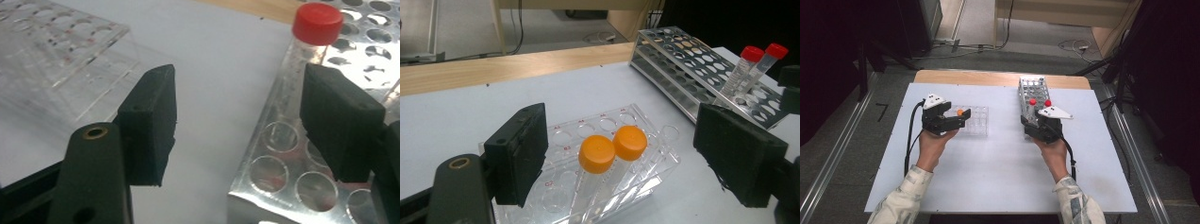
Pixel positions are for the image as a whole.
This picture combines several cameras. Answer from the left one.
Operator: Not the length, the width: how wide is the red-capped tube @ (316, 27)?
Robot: 20 millimeters
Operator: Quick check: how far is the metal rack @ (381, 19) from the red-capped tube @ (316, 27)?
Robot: 144 millimeters
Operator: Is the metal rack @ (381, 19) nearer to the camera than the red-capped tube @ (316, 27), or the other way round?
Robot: The red-capped tube
